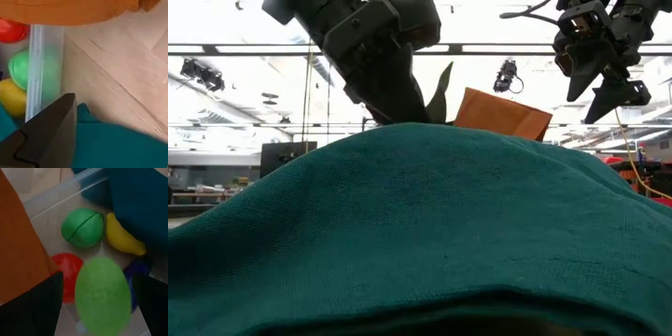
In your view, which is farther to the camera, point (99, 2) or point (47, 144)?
point (99, 2)

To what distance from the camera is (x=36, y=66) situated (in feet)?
0.835

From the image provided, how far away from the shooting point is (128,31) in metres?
0.272

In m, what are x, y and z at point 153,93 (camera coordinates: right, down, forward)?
(0.068, 0.010, 0.268)

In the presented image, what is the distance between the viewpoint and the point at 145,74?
0.883 ft

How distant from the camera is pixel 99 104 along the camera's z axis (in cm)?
30.2

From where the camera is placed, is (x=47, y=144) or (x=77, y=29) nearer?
(x=47, y=144)

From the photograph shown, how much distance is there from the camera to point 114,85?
289mm

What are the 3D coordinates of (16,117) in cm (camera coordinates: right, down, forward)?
(-7.2, 3.6, 31.7)

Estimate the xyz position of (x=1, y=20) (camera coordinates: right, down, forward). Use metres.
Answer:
(-0.086, -0.067, 0.297)

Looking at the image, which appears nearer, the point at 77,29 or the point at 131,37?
the point at 131,37

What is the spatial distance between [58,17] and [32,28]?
0.206ft

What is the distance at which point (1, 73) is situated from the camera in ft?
1.197

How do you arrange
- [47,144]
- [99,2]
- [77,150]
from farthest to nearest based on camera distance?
[77,150], [99,2], [47,144]

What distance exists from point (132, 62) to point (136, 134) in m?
0.071

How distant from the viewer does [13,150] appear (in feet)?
0.218

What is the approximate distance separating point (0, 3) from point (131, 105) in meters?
0.156

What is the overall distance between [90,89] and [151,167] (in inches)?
3.93

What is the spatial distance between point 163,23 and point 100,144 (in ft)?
0.451

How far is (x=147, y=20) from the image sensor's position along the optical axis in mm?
260

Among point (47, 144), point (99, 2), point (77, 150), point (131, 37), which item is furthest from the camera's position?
point (77, 150)

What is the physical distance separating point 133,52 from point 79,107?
8.1cm

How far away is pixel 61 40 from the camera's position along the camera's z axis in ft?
1.010
